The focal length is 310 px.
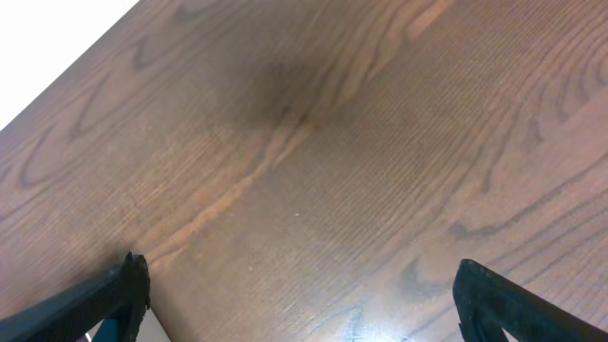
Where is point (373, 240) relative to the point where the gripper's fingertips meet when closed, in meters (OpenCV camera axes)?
(0.079, 0.042, 0.239)

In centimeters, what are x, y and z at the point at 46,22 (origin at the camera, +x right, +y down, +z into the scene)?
(-33.8, -19.5, 40.4)

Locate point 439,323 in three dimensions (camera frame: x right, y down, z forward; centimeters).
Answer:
(13.8, 15.4, 30.6)

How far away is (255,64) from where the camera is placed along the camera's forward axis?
406mm

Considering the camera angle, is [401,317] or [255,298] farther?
[255,298]

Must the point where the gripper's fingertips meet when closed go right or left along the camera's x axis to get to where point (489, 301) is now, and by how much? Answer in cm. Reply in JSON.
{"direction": "right", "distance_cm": 4.8}

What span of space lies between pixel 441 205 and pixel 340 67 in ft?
0.66

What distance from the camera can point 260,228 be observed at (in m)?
0.36

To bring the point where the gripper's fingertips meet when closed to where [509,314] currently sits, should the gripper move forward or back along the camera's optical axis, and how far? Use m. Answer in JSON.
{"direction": "back", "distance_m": 0.024}

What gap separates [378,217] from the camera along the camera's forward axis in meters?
0.34

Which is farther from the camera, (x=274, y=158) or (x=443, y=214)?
(x=274, y=158)

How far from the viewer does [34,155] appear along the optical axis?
451 mm

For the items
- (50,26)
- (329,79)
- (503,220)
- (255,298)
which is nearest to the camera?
(503,220)

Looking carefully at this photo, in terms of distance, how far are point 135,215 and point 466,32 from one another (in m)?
0.47

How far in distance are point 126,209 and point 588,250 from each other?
0.52 m

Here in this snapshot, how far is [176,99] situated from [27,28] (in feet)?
0.67

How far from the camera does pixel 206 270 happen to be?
0.36 metres

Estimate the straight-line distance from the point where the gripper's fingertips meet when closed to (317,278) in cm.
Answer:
25.8

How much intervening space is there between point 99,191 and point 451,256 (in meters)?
0.45

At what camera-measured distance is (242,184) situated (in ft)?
1.24

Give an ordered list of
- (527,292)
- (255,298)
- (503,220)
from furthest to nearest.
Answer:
1. (255,298)
2. (503,220)
3. (527,292)

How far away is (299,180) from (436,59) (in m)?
0.21

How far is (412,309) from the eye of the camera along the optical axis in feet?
1.03

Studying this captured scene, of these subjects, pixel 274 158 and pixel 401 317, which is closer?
pixel 401 317

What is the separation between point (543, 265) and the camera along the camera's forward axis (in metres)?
0.30

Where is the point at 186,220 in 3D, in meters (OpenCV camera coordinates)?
(-0.142, 0.064, 0.383)

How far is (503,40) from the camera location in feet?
1.14
